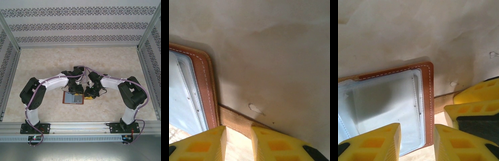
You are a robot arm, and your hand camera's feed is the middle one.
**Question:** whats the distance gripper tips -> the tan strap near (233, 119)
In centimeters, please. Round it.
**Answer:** 1 centimeter

